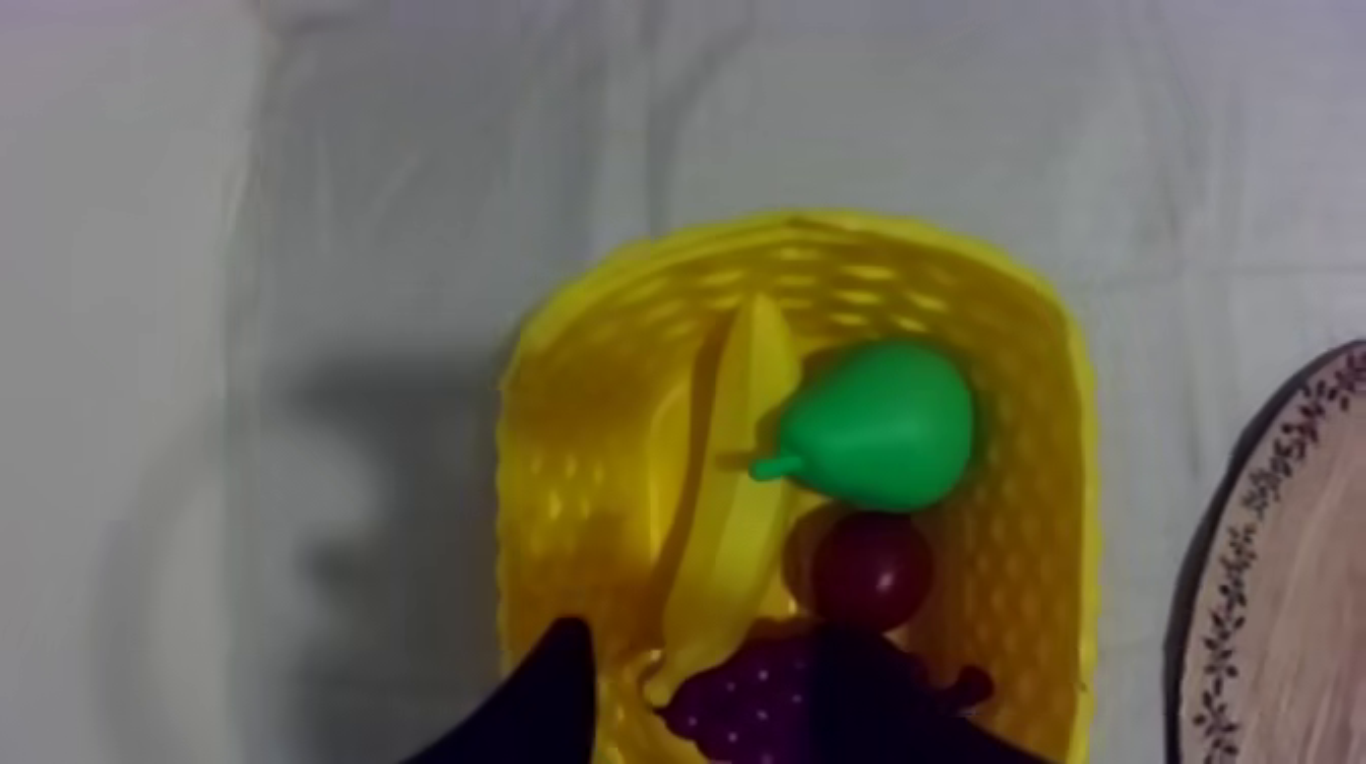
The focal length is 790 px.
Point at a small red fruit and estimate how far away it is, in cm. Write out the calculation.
Position in the image: (873, 571)
Edge pixels: (810, 573), (932, 573)
Size in the image = 932 - 810 = 122 px
Actual size ≈ 4.7 cm
Depth = focal length · actual size / size in the image = 790 · 4.7 / 122 = 30.4 cm
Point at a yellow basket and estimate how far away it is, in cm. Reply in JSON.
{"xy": [1025, 407], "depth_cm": 25.5}
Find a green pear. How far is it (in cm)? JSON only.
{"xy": [885, 423], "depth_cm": 27.0}
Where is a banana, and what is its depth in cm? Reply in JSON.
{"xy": [732, 478], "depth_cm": 30.0}
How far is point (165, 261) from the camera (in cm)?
33.9
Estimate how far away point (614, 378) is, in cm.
29.4
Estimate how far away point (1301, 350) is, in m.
0.30
